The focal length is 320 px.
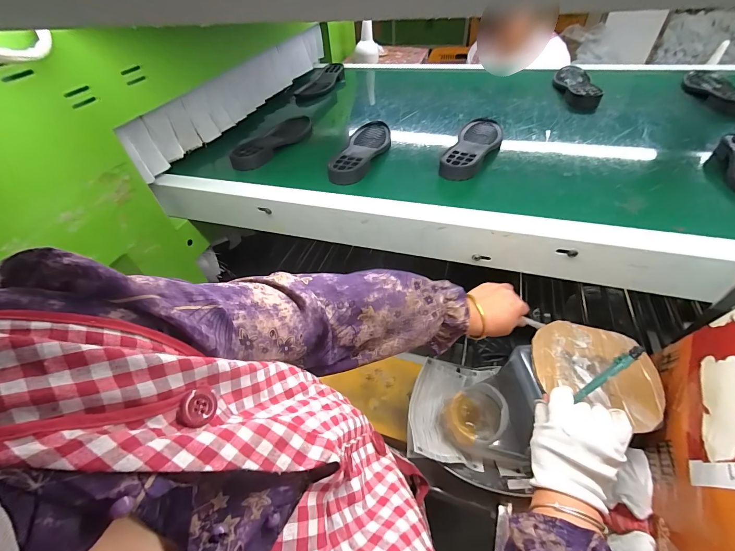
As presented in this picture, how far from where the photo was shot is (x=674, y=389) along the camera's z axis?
15.93 inches

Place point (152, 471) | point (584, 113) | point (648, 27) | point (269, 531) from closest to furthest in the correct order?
1. point (152, 471)
2. point (269, 531)
3. point (584, 113)
4. point (648, 27)

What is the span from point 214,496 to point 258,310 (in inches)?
5.38

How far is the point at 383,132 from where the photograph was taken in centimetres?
71.6

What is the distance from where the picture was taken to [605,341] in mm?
463

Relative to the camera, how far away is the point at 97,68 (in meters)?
0.48

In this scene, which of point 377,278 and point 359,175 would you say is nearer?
point 377,278

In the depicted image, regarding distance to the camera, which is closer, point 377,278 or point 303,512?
point 303,512

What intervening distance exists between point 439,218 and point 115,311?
0.41 m

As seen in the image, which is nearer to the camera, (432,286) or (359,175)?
(432,286)

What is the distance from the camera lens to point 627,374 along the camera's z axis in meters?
0.43

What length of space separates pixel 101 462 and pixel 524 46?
4.988 ft

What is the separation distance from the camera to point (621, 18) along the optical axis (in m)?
1.41

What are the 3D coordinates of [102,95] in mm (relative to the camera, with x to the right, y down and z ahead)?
(-409, -278, 496)

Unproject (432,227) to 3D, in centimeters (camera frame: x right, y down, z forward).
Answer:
(10.0, -7.3, 49.4)

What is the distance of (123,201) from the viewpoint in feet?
1.83

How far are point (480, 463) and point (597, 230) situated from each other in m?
0.40

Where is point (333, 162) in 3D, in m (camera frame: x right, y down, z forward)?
(-0.064, -0.213, 0.605)

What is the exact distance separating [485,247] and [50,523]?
498mm

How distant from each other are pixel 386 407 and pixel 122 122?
674 millimetres

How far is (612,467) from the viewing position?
1.070 ft

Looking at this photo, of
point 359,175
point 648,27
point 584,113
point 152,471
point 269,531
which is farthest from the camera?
point 648,27

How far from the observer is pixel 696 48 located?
1525 mm
